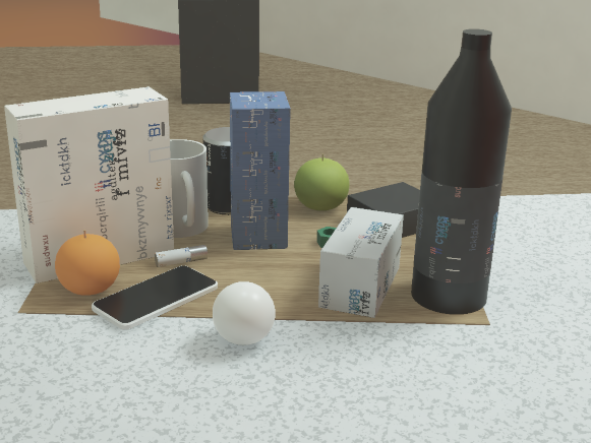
the battery @ 180,255 z distance from camera: 1059 millimeters
the box @ 360,262 range from camera: 936 millimeters
estimated depth of the bottle @ 461,182: 905 millimeters
pixel 369,278 camera range: 941 millimeters
depth order pixel 15,187 vs pixel 128,383 - farther: pixel 15,187
measured depth of pixel 185,244: 1120 millimeters
pixel 302,208 z-depth: 1235 millimeters
distance between pixel 128,383 and the box @ 360,262: 281 millimeters
